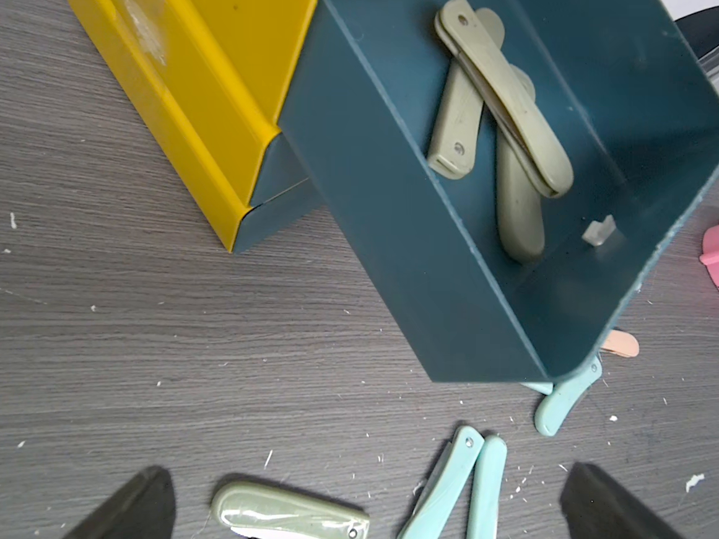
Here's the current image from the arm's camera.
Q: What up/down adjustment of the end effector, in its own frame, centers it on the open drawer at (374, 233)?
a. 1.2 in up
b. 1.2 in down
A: a
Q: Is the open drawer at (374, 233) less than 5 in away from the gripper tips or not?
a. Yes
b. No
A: a
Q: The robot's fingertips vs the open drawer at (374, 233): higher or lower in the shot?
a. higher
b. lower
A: b
